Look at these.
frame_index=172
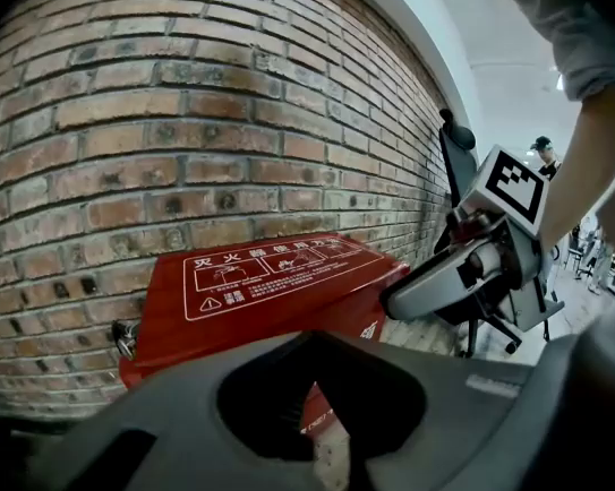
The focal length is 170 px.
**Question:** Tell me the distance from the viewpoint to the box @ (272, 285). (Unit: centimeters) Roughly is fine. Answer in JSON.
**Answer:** {"value_cm": 17}

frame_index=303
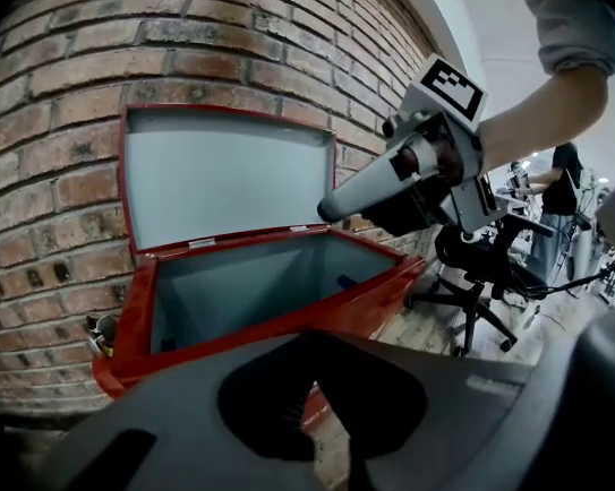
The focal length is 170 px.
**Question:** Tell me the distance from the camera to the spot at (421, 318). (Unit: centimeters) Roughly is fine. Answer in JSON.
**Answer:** {"value_cm": 78}

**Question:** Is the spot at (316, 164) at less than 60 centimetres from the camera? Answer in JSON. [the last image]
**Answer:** {"value": true}

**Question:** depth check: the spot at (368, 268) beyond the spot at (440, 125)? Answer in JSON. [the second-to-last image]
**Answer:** {"value": false}

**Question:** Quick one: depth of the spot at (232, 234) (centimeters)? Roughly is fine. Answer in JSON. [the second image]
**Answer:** {"value_cm": 25}

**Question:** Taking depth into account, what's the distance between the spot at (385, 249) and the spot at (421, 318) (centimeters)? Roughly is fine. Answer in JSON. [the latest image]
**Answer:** {"value_cm": 83}

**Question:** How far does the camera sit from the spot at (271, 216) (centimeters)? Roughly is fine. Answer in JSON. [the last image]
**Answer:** {"value_cm": 29}

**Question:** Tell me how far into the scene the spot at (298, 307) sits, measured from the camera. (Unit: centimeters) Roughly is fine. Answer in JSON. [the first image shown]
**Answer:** {"value_cm": 14}

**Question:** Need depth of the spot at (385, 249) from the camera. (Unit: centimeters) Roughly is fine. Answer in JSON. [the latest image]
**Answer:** {"value_cm": 26}

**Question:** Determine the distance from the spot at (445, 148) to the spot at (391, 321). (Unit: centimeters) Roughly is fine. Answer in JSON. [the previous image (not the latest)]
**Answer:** {"value_cm": 91}

